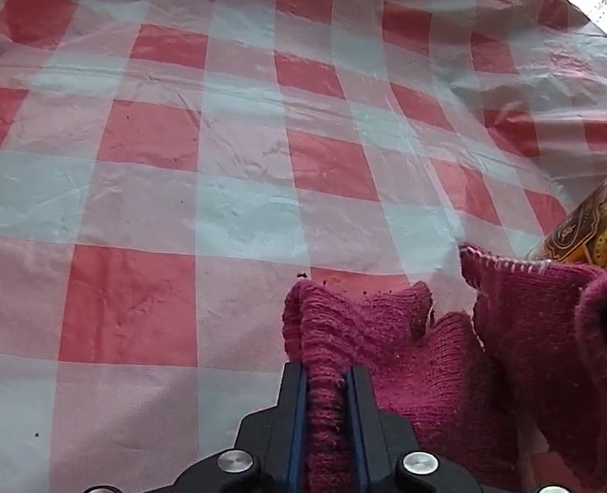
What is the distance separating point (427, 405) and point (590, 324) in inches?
2.27

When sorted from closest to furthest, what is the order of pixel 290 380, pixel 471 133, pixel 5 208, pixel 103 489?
pixel 103 489
pixel 290 380
pixel 5 208
pixel 471 133

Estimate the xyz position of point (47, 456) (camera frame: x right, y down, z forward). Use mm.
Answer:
(-90, 72, 123)

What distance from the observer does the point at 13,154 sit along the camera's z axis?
0.195 metres

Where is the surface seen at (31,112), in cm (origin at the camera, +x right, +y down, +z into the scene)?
(-16.0, -7.9, 21.6)

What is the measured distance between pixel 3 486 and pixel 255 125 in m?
0.243

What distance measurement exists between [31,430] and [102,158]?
0.471ft

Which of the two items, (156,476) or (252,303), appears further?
(252,303)

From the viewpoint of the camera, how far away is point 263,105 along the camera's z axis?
0.295 metres

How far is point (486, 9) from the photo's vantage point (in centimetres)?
44.1

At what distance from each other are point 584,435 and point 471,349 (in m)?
0.056

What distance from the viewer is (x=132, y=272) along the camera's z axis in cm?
18.4

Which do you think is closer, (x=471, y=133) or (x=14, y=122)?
(x=14, y=122)

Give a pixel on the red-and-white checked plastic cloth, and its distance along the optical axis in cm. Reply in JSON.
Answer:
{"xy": [115, 123], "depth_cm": 23.5}

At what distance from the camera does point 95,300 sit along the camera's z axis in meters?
0.169

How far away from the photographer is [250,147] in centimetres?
26.2

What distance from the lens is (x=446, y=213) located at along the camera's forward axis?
28.8 centimetres

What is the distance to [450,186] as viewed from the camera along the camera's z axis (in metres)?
0.312
